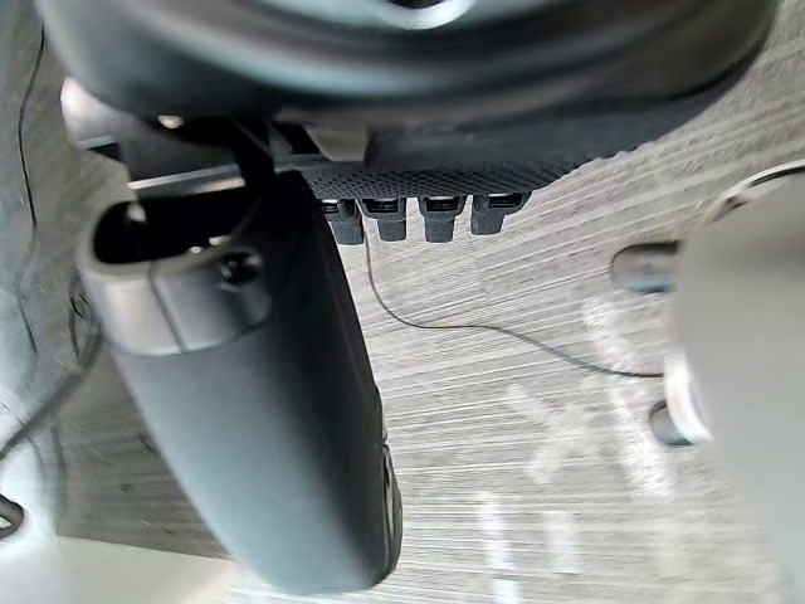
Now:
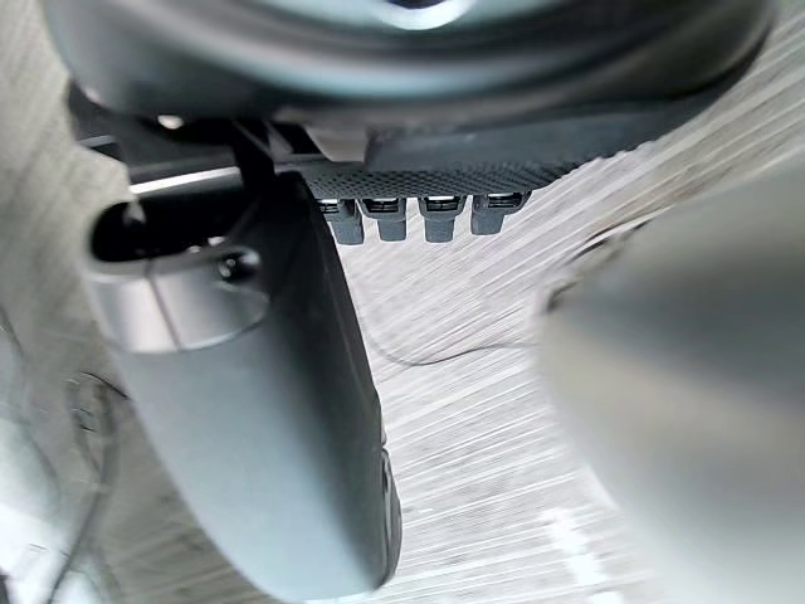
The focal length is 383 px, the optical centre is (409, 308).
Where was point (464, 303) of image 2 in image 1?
[461, 282]
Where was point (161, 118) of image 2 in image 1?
on the gripper
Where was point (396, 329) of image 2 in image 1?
[397, 290]
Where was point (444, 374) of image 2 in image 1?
[427, 344]
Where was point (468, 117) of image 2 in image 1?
on the gripper
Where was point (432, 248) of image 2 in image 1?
hidden
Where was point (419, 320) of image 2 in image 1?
[415, 287]
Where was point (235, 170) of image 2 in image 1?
on the gripper
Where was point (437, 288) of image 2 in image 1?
[440, 262]
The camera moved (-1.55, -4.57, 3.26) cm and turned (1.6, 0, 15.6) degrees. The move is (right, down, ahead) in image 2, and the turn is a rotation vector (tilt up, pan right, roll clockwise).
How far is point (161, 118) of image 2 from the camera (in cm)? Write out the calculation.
Match in image 1: it moves with the camera, so can't triangulate
Estimated depth ≈ 5.2 cm
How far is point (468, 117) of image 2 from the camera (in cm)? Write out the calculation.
Match in image 1: it moves with the camera, so can't triangulate
Estimated depth ≈ 5.5 cm
